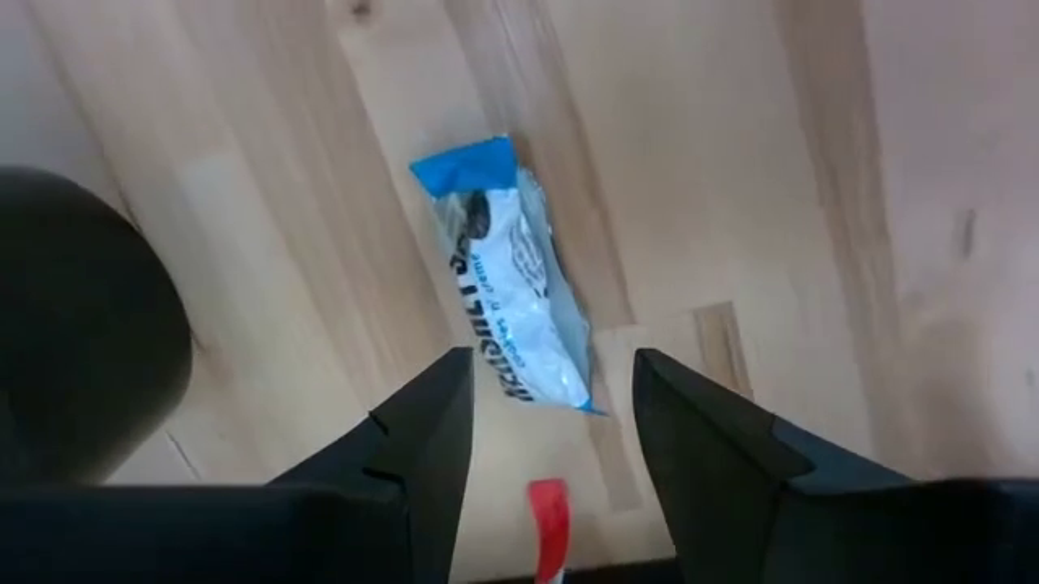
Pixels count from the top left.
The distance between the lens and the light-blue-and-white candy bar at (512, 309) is 15 cm.
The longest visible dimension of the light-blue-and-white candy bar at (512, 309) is 8 cm.
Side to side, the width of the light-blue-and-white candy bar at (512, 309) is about 3 cm.
